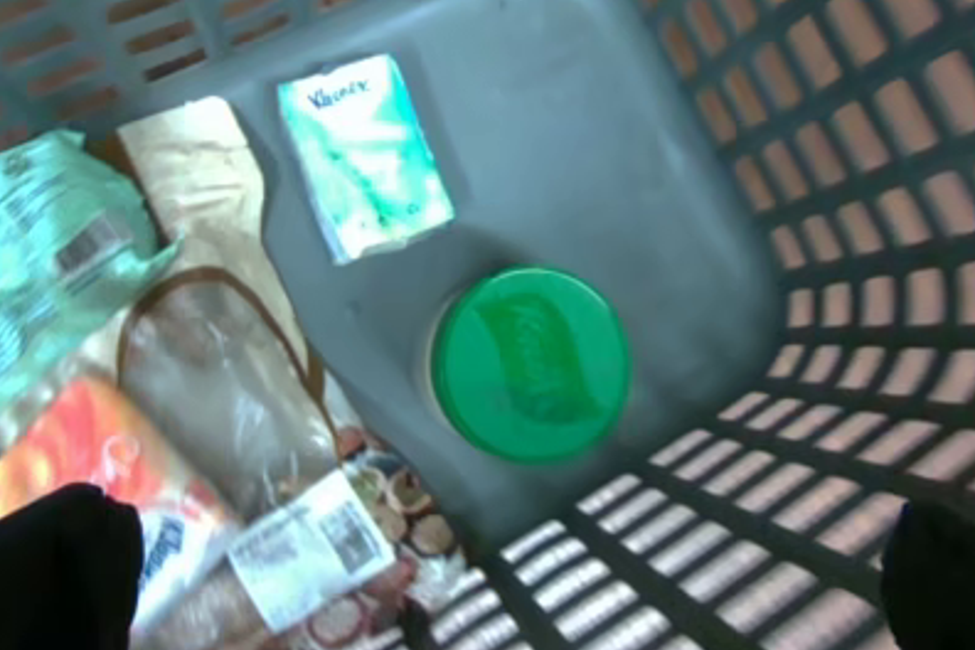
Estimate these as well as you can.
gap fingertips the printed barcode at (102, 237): 23.0 centimetres
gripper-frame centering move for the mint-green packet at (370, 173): left 5.3 centimetres and down 4.1 centimetres
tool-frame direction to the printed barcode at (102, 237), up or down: down
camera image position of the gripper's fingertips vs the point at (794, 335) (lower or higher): lower
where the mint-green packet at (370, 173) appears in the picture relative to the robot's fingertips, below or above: above
